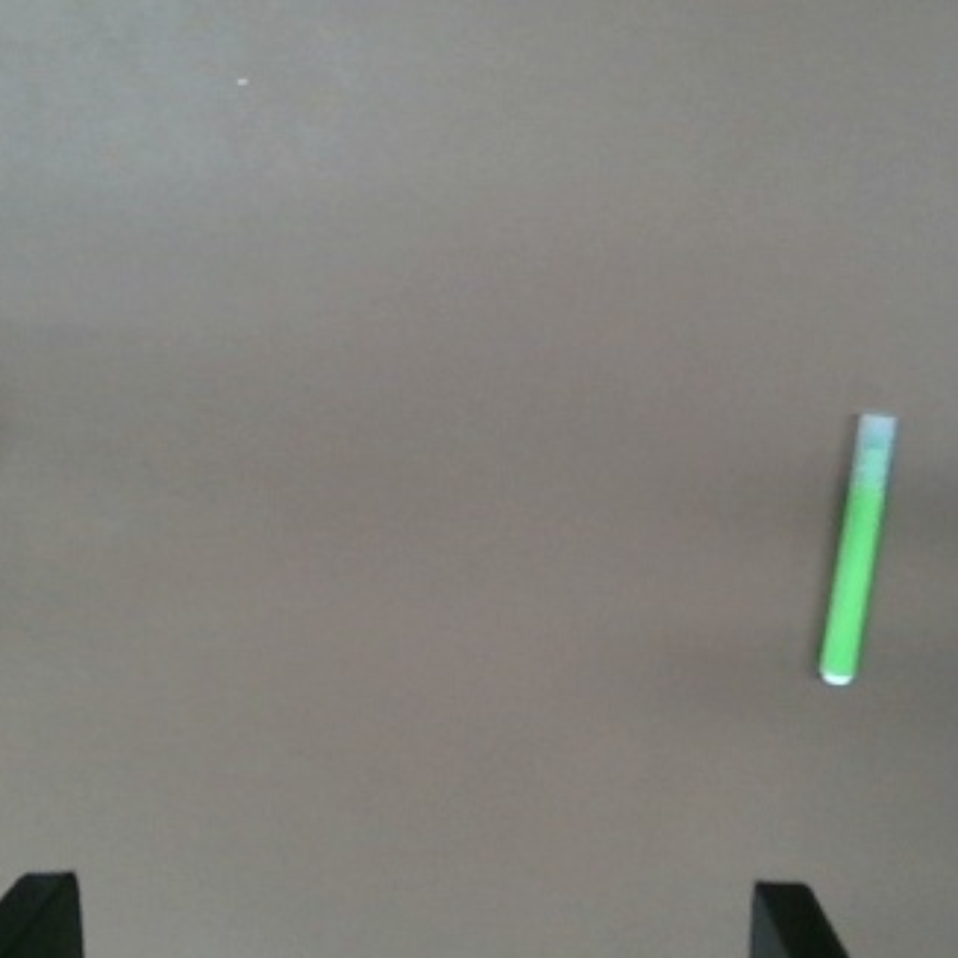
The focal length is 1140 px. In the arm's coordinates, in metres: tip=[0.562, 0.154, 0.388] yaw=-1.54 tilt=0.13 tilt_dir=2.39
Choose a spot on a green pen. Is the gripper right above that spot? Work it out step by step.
Green pen: pixel (865, 503)
Where the gripper would land: (547, 448)
Gap right in the image ≈ 0.149 m
Gap up in the image ≈ -0.026 m
Image right, in the arm's axes = (cos(yaw), sin(yaw)) = (cos(-1.54), sin(-1.54)) = (0.031, -1.000)
Image up, in the arm's axes = (-sin(yaw), cos(yaw)) = (1.000, 0.031)
Move = gap right × image right + gap up × image up = 0.149 × (0.031, -1.000) + (-0.026) × (1.000, 0.031) = (-0.021, -0.150) m
Goal = tip + move = (0.562, 0.154) + (-0.021, -0.150) = (0.541, 0.004) m
Distance to move = √((-0.021)² + (-0.150)²) = 0.151 m
Lined up (within 0.02 m)? 0.151 ≥ 0.02, so no
